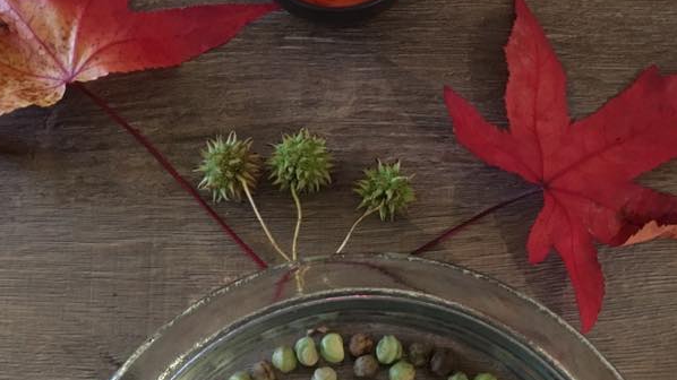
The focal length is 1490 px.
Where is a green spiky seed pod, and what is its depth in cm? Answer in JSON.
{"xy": [229, 167], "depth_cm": 59.5}
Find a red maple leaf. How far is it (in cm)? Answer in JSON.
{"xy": [57, 14], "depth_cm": 59.2}
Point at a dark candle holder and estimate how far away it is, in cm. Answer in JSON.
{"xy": [352, 11], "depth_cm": 60.7}
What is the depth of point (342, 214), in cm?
61.0
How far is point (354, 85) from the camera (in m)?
0.619
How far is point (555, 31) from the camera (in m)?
0.626
